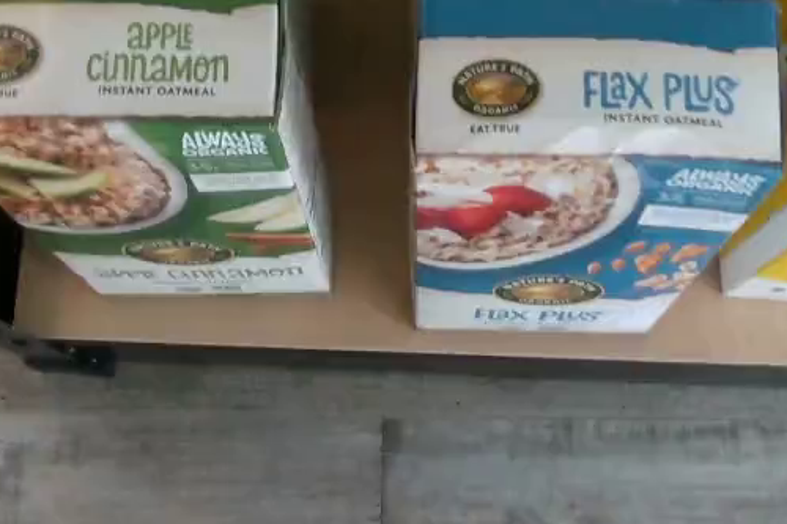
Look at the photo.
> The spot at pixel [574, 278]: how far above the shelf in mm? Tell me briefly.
Its height is 102 millimeters.
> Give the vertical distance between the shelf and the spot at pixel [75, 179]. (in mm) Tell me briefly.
It's 166 millimeters up.
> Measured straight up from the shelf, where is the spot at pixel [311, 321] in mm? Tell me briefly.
It's 0 millimeters up.
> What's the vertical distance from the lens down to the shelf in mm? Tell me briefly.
It's 510 millimeters up.
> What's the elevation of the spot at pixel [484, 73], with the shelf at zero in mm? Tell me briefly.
Its height is 203 millimeters.
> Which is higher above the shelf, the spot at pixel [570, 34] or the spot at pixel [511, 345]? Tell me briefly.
It's the spot at pixel [570, 34].
